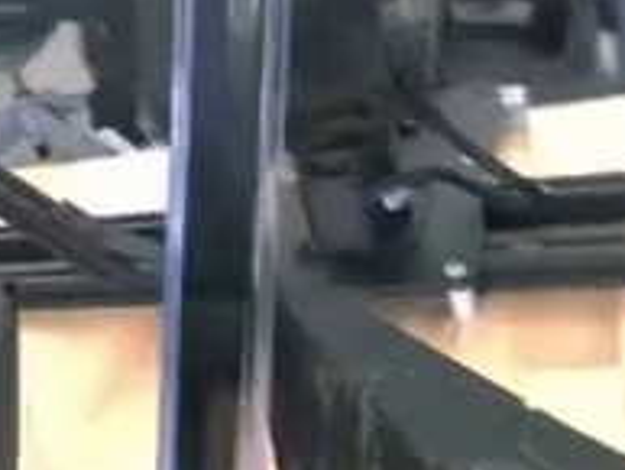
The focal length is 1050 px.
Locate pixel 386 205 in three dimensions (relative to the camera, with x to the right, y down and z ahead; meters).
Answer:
(0.035, -0.015, 0.563)

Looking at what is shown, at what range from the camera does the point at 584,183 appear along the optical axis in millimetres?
592

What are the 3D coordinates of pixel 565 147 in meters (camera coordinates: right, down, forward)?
(0.144, -0.053, 0.674)

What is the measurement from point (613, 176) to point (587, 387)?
5.52 inches

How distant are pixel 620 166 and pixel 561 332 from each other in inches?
5.81

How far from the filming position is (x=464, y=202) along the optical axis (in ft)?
1.91

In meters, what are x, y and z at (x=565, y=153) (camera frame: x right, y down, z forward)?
(0.142, -0.049, 0.666)

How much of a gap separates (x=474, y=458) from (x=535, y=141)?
2.054 ft

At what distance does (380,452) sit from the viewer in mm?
81

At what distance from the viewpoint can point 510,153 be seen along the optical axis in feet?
2.22

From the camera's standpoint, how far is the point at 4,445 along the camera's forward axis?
0.288 ft

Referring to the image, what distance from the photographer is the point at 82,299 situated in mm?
631

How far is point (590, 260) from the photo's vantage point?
548 mm

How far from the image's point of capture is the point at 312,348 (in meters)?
0.09

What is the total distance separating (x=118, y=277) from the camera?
62.0cm
